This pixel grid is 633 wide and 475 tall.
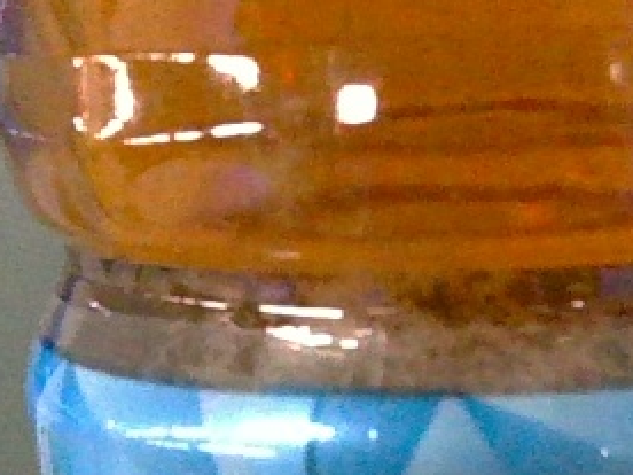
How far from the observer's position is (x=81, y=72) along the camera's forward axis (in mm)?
99

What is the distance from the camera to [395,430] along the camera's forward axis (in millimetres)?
64

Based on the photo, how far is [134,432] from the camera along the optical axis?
75 mm

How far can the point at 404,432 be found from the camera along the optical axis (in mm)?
64

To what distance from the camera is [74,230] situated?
0.349 feet

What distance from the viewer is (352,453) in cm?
6.4

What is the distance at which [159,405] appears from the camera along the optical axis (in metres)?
0.076

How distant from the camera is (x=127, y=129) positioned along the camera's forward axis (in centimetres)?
9.7

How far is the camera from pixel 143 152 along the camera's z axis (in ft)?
0.315
